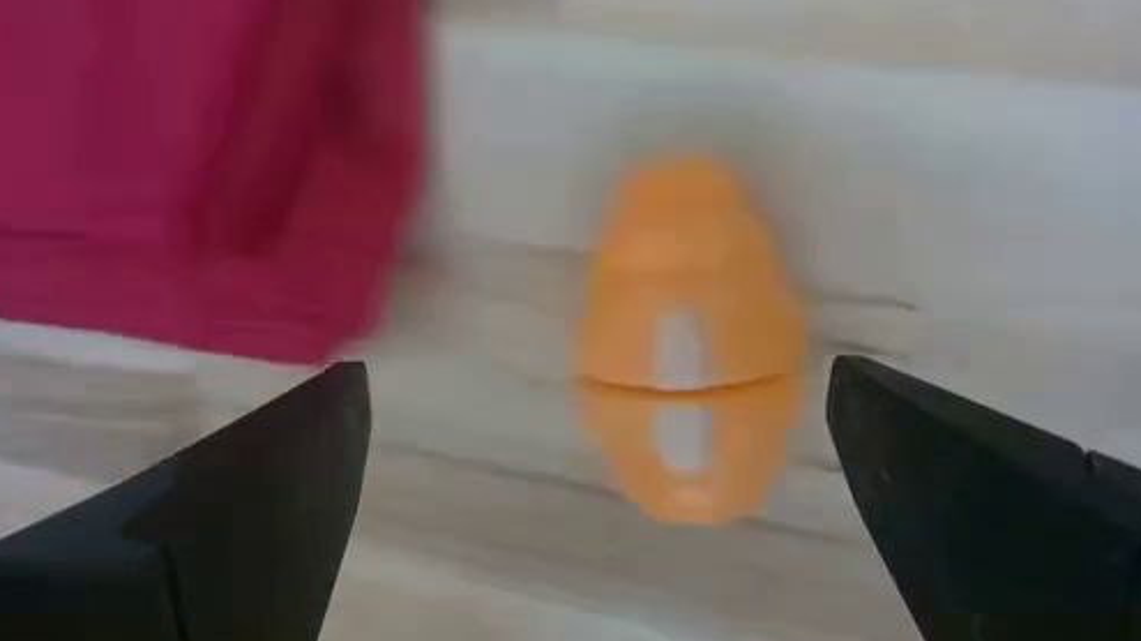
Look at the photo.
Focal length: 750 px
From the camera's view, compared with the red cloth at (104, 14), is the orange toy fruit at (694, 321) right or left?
right
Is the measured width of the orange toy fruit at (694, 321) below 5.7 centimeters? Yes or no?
yes
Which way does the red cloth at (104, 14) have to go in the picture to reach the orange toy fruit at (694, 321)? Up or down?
down
